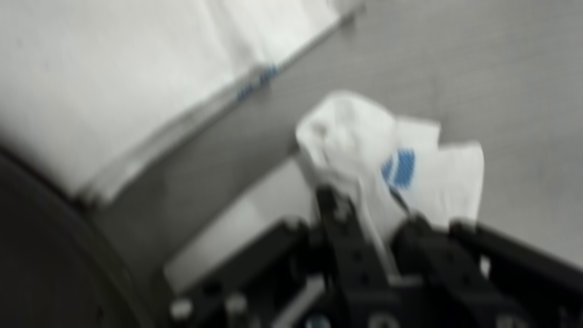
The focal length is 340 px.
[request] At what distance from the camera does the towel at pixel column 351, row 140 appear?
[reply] 6.2 inches
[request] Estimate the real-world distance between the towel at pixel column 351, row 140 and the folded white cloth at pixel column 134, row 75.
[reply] 3.8 inches
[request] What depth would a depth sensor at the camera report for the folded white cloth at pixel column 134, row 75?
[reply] 5.4 inches
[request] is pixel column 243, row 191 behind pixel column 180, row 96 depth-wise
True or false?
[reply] True
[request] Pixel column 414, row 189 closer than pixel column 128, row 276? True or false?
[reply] False
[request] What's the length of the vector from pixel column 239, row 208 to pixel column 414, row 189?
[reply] 3.6 inches
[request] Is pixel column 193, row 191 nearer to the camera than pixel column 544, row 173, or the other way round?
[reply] Pixel column 193, row 191
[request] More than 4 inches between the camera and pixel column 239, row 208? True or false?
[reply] True
